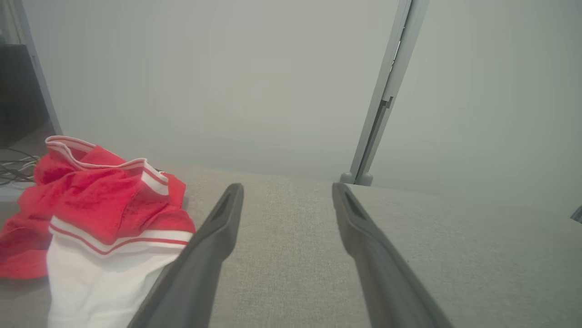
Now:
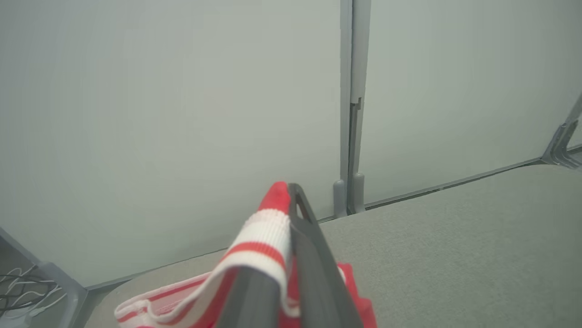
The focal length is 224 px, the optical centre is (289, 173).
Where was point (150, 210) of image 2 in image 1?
[175, 131]
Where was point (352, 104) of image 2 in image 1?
[382, 101]
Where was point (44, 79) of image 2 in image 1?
out of view
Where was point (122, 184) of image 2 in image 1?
[162, 96]
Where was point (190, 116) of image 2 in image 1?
[242, 57]
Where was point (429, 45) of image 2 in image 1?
[468, 72]
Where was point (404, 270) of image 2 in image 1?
[383, 219]
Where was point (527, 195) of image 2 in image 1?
[523, 218]
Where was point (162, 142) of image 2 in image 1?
[211, 71]
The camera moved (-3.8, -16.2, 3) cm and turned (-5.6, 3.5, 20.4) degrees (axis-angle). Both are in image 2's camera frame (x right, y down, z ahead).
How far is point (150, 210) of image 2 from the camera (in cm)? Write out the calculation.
In image 1: (175, 131)
Lens distortion: small
With the camera's turn undone = (175, 131) rotated by (5.6, -3.5, -20.4) degrees = (144, 154)
Parallax in y = 154 - 210 = -56 px
Pixels from centre = 154 - 173 = -19 px
Depth = (focal length * move down - pixels from centre * move ahead) / parallax = (224 * (-16.2) - (-19) * 3) / (-56) = (-3628.8 - (-57)) / (-56) = -3571.8 / (-56) = 63.8 cm
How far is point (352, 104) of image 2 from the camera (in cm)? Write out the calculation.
In image 1: (382, 101)
Lens distortion: small
With the camera's turn undone = (382, 101) rotated by (5.6, -3.5, -20.4) degrees = (335, 51)
Parallax in y = 51 - 104 = -53 px
Pixels from centre = 51 - 173 = -122 px
Depth = (focal length * move down - pixels from centre * move ahead) / parallax = (224 * (-16.2) - (-122) * 3) / (-53) = (-3628.8 - (-366)) / (-53) = -3262.8 / (-53) = 61.6 cm
